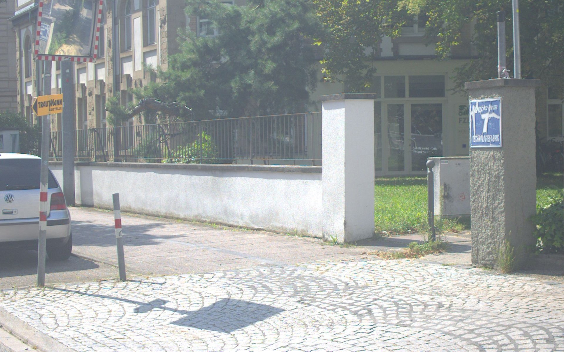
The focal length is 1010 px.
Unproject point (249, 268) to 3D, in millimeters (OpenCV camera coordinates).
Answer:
(-348, 1094, 11538)

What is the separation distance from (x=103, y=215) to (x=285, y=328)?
41.3 feet

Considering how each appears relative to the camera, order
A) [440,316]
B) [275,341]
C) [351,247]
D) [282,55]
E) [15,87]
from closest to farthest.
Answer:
[275,341]
[440,316]
[351,247]
[282,55]
[15,87]

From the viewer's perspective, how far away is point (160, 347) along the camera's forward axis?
7.70 meters

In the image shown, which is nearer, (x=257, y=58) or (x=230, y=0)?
(x=257, y=58)

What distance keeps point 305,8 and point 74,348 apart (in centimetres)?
2100

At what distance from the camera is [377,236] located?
13.0 metres

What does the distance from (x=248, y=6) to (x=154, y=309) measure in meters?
25.5

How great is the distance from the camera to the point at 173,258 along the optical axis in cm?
1254

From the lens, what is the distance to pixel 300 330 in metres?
8.10

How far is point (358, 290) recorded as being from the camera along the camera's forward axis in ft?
31.7

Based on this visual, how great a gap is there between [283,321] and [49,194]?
3.39 meters

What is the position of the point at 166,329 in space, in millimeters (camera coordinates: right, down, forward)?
(-949, 1303, 8389)

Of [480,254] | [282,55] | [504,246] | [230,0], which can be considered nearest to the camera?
[504,246]

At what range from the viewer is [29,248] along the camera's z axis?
1216 cm

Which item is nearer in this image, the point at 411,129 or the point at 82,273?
the point at 82,273

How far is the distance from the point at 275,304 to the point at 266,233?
19.7 ft

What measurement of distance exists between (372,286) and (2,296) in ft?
12.2

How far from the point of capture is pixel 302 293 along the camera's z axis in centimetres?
963

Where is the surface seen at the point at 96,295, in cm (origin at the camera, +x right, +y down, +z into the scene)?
(-187, 124, 1021)

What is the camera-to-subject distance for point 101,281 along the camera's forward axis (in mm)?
10937

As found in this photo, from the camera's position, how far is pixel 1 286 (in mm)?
10979
